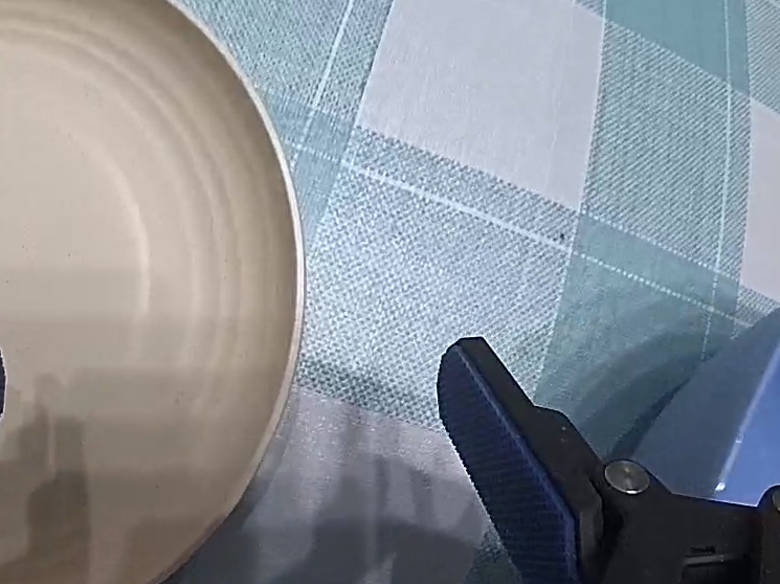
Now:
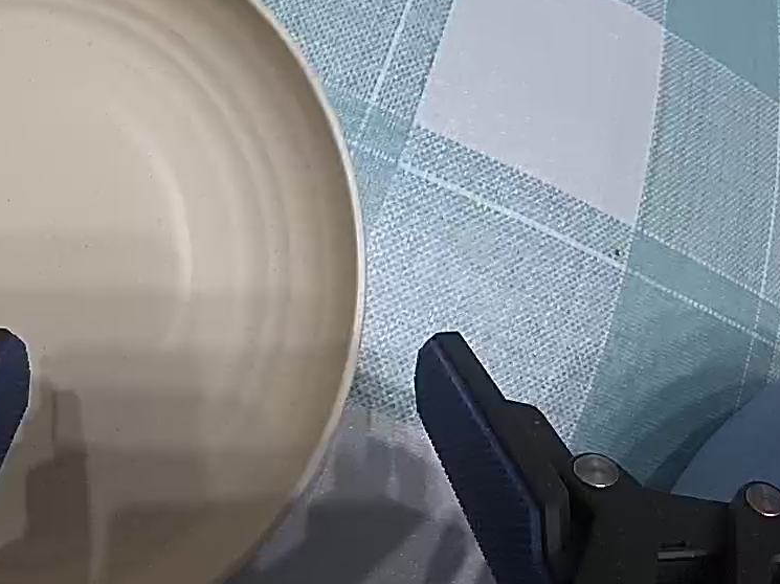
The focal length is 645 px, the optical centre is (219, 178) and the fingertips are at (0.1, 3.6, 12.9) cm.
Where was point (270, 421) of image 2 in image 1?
[225, 409]
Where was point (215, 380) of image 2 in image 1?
[174, 376]
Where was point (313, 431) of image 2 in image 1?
[263, 416]
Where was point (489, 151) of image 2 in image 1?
[430, 147]
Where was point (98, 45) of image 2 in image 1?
[58, 70]
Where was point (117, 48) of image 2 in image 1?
[75, 72]
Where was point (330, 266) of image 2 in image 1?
[274, 264]
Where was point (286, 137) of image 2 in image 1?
[231, 148]
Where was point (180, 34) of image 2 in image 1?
[133, 56]
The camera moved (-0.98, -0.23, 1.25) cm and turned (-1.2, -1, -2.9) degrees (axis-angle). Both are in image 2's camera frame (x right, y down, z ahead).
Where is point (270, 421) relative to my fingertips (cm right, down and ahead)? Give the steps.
In image 1: (225, 409)
Lens distortion: small
With the camera's turn undone = (225, 409) rotated by (1.2, 1, 2.9) degrees = (225, 394)
Disparity in x = 225 − 270 = -45 px
Pixels from centre = 225 − 219 = 6 px
Depth = (focal length × move right − pixels from centre × move ahead) ÷ disparity = (645 × (-0.98) − 6 × 1.25) ÷ (-45) = (-632.1 − 7.5) ÷ (-45) = -639.6 ÷ (-45) = 14.2 cm
Right of the camera ≈ 1.2 cm
Down from the camera ≈ 5.6 cm
From the fingertips = (right, down, depth) − fingertips = (1.2, 5.6, 14.2) − (0.1, 3.6, 12.9) = (1.1, 2.0, 1.3) cm
If I closed now, would that point be between the fingertips? no
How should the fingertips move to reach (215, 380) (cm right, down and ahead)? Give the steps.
In image 1: (174, 376)
Lens distortion: small
With the camera's turn undone = (174, 376) rotated by (1.2, 1, 2.9) degrees = (176, 359)
Disparity in x = 176 − 215 = -39 px
Pixels from centre = 176 − 219 = -43 px
Depth = (focal length × move right − pixels from centre × move ahead) ÷ disparity = (645 × (-0.98) − (-43) × 1.25) ÷ (-39) = (-632.1 − (-53.75)) ÷ (-39) = -578.35 ÷ (-39) = 14.8 cm
Right of the camera ≈ -0.1 cm
Down from the camera ≈ 4.8 cm
From the fingertips = (right, down, depth) − fingertips = (-0.1, 4.8, 14.8) − (0.1, 3.6, 12.9) = (-0.2, 1.2, 1.9) cm
If I closed now, would that point be between the fingertips? no
